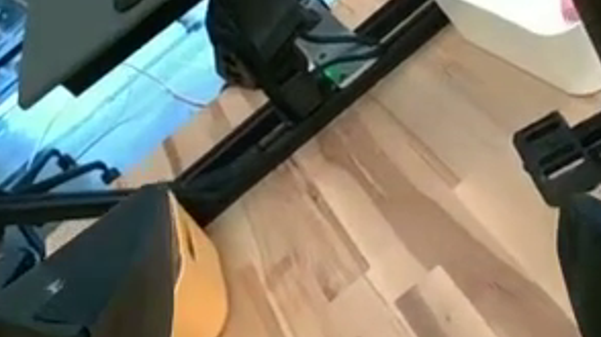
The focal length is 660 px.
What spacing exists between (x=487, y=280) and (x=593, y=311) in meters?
0.390

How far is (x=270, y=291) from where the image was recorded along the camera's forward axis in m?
0.582

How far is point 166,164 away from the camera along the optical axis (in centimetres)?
80.1

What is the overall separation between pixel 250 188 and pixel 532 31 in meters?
0.328

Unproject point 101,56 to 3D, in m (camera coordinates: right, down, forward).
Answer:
(-0.292, -0.168, 0.993)

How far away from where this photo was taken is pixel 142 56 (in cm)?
305.9

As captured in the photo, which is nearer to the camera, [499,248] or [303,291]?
[499,248]

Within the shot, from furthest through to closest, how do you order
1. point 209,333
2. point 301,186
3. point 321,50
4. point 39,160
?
1. point 39,160
2. point 321,50
3. point 301,186
4. point 209,333

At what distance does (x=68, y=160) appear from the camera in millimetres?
2767

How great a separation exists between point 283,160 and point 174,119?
195.6 centimetres

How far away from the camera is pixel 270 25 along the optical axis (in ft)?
1.861

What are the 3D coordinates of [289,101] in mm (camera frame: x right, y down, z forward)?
(-10, -67, 653)

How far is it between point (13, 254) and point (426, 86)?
2.097 m

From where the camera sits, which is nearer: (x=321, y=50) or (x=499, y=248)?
(x=499, y=248)

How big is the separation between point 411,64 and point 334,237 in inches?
7.76

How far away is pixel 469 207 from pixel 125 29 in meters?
0.648

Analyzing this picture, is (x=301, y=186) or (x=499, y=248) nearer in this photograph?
(x=499, y=248)

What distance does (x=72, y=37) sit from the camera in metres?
1.056

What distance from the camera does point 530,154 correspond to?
0.368m

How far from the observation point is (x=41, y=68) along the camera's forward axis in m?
1.044

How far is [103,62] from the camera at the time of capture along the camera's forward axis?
1.004m

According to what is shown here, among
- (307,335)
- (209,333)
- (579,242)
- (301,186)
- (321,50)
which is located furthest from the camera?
(321,50)

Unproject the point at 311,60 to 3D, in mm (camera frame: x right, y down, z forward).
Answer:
(13, -115, 694)
